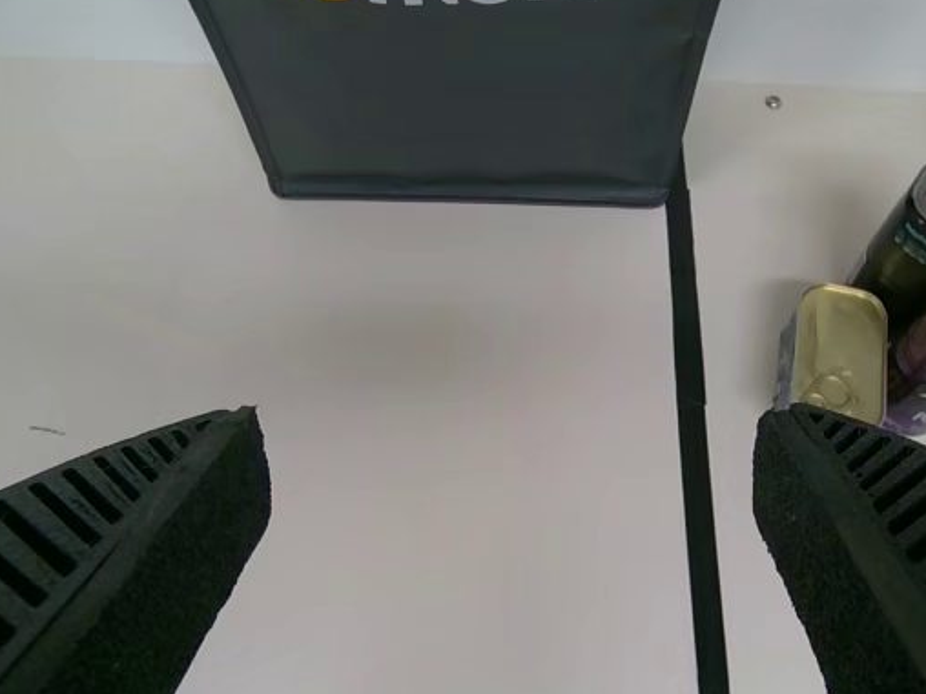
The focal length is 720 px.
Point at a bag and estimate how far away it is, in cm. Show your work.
Location: (482, 71)
Endpoints: (226, 74), (697, 74)
Span in pixels = 697 - 226 = 471 px
Actual span ~ 28.2 cm
Depth = focal length * actual span / span in pixels = 720 * 28.2 / 471 = 43.1 cm
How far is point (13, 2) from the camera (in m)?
0.526
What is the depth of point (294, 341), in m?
0.477
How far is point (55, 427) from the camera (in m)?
0.444
